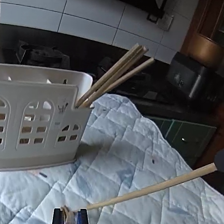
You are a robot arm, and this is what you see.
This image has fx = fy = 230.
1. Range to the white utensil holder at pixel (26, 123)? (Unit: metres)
0.299m
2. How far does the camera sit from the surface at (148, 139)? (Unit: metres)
0.593m
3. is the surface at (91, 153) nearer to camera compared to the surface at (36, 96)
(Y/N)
N
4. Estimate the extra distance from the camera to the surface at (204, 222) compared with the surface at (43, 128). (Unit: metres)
0.057m
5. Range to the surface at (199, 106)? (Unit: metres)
1.213m
